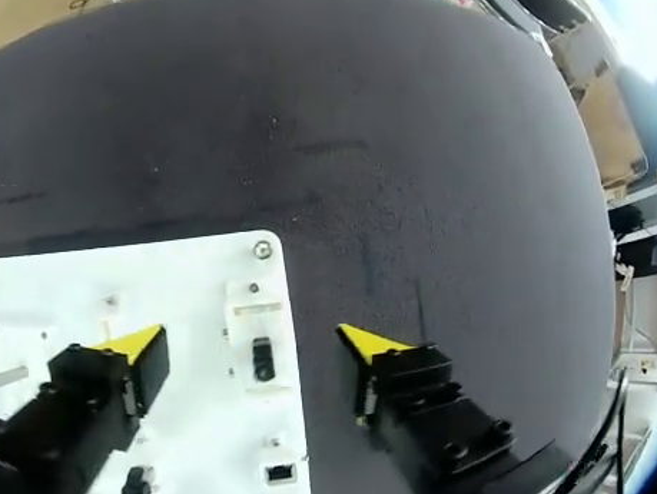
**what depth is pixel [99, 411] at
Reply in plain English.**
From the viewpoint of this photo, pixel [99, 411] is 49 mm away.

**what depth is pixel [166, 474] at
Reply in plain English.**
From the viewpoint of this photo, pixel [166, 474] is 125 mm away.

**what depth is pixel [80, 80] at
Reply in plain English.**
From the viewpoint of this photo, pixel [80, 80] is 136 mm away.

